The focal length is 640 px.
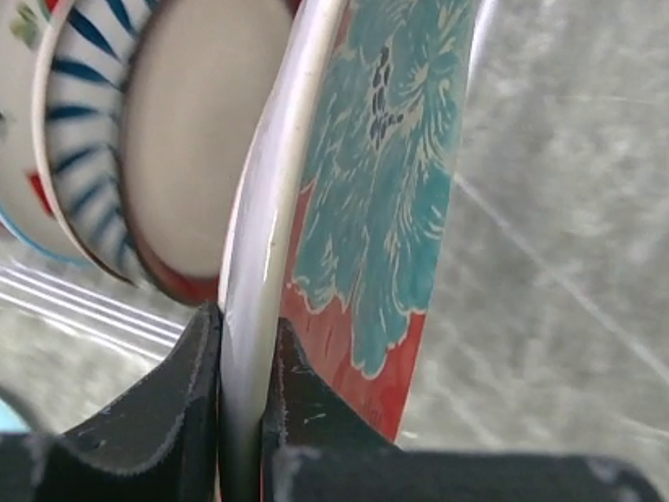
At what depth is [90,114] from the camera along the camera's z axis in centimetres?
31.7

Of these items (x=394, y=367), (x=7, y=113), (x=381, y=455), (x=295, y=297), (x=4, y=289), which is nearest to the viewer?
(x=381, y=455)

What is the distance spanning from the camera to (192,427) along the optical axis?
0.083 meters

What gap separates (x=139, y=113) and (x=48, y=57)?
2.20 inches

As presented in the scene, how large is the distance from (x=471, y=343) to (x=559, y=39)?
219 mm

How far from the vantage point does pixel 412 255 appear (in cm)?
25.2

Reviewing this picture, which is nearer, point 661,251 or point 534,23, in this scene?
point 661,251

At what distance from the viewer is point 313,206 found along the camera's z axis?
158mm

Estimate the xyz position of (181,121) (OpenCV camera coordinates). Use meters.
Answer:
(-0.077, -0.065, 0.317)

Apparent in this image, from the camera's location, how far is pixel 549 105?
44.7cm

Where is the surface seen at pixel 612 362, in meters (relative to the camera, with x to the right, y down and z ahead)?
(0.171, 0.069, 0.409)

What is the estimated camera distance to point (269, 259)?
0.352 feet

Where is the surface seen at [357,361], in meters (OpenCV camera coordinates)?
(0.007, 0.037, 0.217)

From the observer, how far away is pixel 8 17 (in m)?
0.310

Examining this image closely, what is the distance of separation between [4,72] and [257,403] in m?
0.295

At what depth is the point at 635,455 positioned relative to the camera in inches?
15.60

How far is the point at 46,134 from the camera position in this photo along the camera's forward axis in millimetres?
297

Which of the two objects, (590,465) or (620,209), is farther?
(620,209)

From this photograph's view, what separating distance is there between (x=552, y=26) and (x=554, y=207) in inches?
5.15

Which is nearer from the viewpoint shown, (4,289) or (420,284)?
(420,284)

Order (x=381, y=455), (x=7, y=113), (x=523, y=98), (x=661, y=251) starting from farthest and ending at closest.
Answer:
1. (x=523, y=98)
2. (x=661, y=251)
3. (x=7, y=113)
4. (x=381, y=455)

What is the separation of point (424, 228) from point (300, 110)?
0.502 ft

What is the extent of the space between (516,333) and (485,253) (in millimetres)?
55
